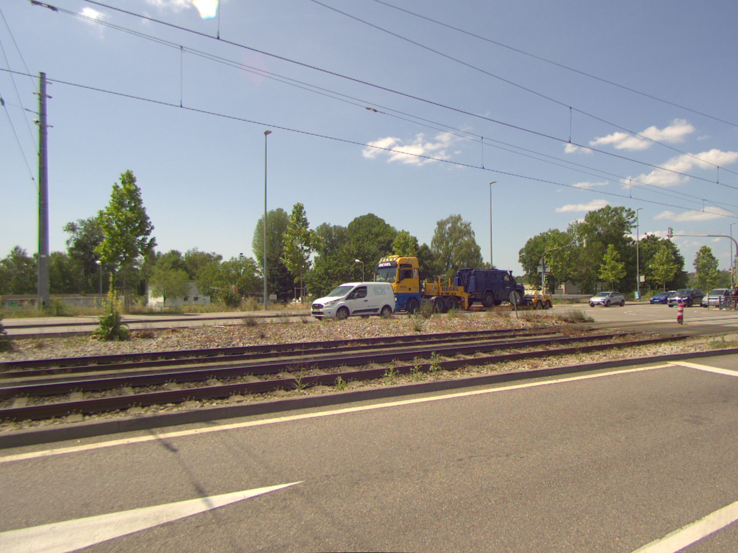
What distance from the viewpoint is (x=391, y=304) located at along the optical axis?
22.8 m

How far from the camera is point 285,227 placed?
1417 inches

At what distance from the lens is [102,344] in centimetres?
1135

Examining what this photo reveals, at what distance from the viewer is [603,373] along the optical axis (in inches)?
285

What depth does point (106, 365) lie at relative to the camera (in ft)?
27.7

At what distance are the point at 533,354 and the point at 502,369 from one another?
238 cm

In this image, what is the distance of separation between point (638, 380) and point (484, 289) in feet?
94.9

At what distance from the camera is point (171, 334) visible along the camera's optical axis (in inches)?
520

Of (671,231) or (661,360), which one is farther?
(671,231)

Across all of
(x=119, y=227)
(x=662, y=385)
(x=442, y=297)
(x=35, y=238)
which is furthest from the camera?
(x=442, y=297)

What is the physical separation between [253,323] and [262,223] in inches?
735

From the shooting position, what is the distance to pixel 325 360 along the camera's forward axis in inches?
365

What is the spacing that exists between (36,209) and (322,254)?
1933 inches

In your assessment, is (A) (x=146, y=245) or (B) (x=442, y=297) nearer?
(A) (x=146, y=245)

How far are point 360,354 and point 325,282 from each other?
59.0 meters

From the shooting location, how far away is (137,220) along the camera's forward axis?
89.4ft

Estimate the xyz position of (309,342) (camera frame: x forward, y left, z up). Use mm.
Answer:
(12445, 1646, -1746)

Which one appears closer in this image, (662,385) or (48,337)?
(662,385)

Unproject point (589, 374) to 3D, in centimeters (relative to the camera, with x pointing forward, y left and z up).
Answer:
(712, -345, -148)

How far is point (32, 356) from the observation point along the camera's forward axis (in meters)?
9.92

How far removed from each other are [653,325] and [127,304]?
87.1 feet

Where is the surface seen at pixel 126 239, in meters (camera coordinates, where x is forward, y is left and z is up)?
(26.06, 14.00, 2.05)

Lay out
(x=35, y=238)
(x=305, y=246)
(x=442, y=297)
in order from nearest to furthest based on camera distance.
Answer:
1. (x=35, y=238)
2. (x=442, y=297)
3. (x=305, y=246)
